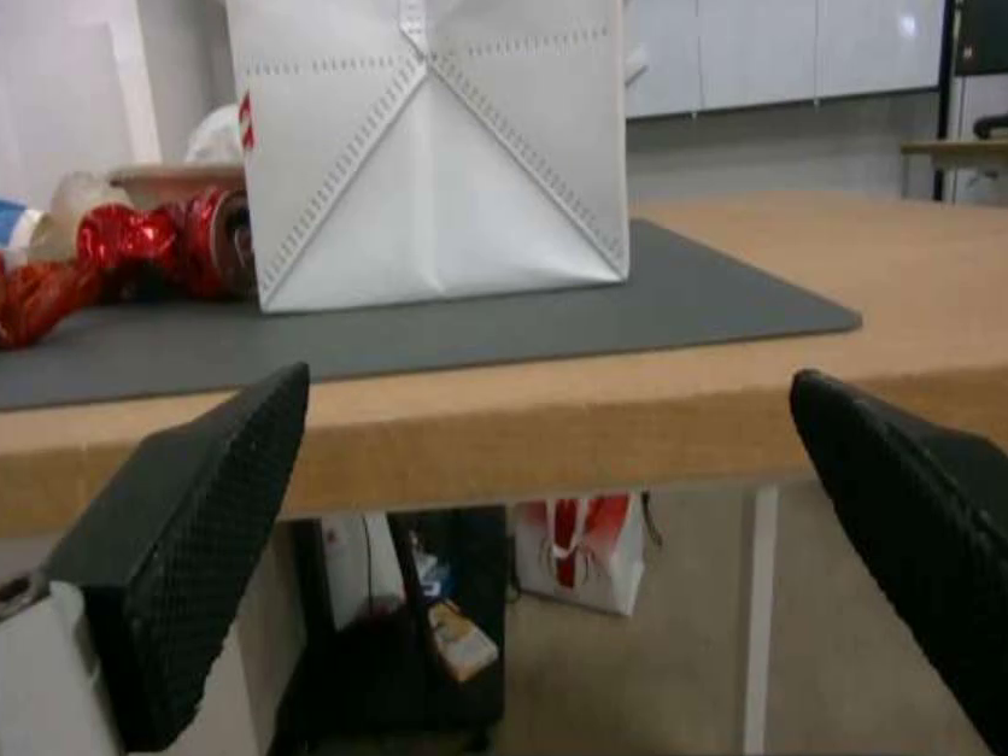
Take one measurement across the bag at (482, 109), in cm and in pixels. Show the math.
Real span ≈ 19.3 cm
Opposite edges: (240, 116), (622, 105)
Span in pixels = sqrt((622 - 240)^2 + (116 - 105)^2) = 382 px
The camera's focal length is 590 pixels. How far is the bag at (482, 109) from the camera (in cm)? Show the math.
Depth = focal length * real span / span in pixels = 590 * 19.3 / 382 = 29.8 cm
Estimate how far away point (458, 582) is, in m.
1.39
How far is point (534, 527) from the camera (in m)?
1.44
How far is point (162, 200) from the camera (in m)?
0.42
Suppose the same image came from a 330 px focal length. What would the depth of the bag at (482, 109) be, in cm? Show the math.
Depth = focal length * real span / span in pixels = 330 * 19.3 / 382 = 16.7 cm
